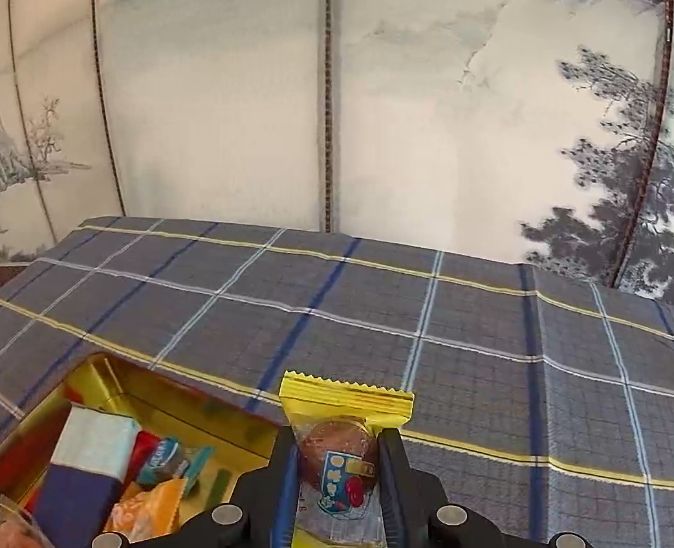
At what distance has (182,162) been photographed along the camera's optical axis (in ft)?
2.353

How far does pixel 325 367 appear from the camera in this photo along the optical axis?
12.33 inches

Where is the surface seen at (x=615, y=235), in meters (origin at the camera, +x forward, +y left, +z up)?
(0.519, -0.439, 0.079)

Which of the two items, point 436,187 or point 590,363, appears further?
point 436,187

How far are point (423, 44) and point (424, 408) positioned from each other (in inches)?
19.18

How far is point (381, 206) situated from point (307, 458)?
0.572 m

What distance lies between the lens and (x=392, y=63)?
1.721ft

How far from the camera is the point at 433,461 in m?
0.236

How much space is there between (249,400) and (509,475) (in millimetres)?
196

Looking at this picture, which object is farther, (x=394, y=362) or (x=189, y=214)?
(x=189, y=214)

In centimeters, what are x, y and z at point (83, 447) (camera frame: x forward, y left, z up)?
(20.1, 16.6, -10.5)

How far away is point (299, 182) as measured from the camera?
671 mm

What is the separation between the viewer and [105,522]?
16.6 centimetres

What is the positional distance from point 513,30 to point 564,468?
532mm

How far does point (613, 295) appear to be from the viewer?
0.416 metres

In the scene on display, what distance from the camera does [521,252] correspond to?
0.597 m

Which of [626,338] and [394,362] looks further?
[626,338]
